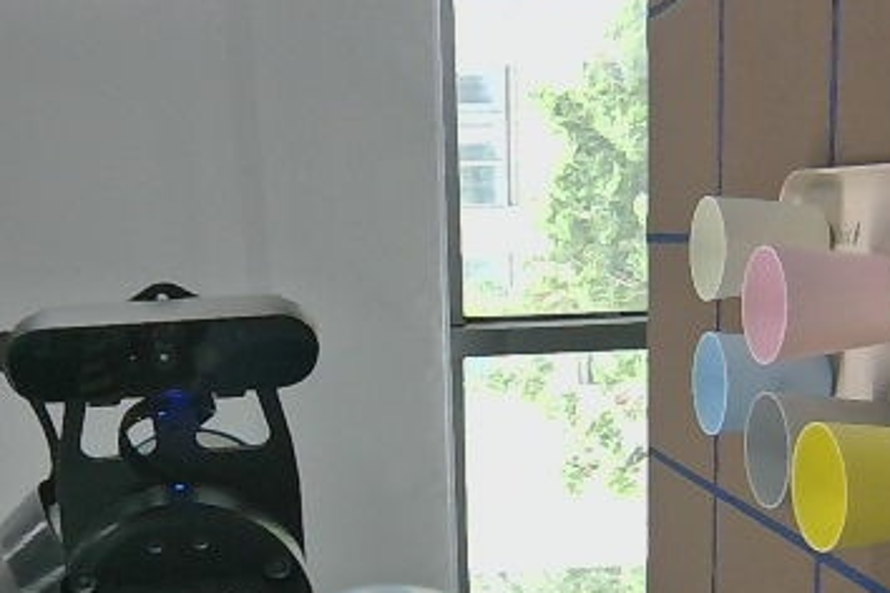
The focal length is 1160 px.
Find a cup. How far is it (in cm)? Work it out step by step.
Pixel: (873, 486)
Edges: (884, 428), (884, 541)
Span in the image = 541 − 428 = 113 px
Physical span ≈ 6.5 cm
Distance from the camera = focal length × physical span ÷ span in the image = 1160 × 6.5 ÷ 113 = 66.7 cm
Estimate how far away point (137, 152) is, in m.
2.296
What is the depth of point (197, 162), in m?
2.309
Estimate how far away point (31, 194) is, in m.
2.304
